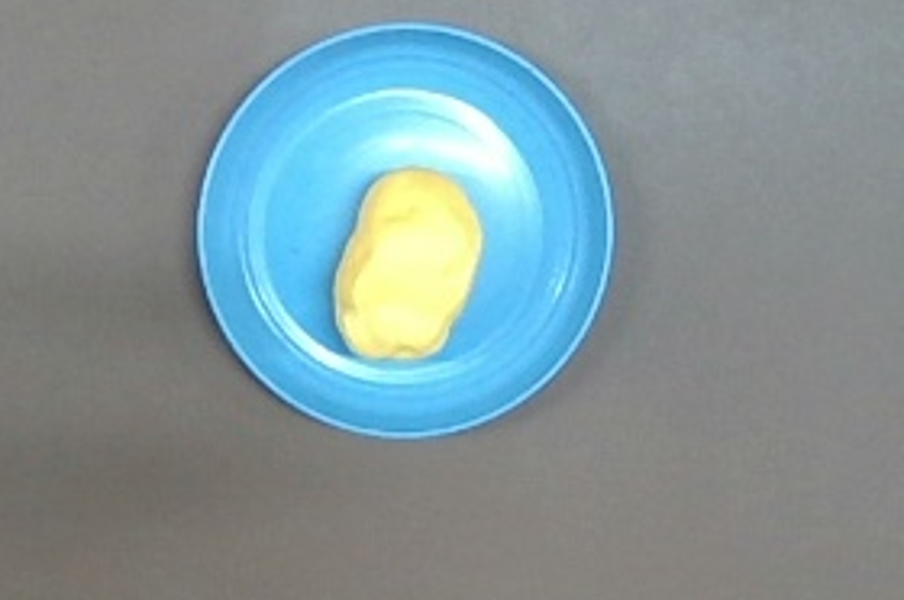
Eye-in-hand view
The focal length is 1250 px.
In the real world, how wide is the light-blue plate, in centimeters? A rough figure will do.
20 cm
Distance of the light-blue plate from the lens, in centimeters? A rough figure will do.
61 cm
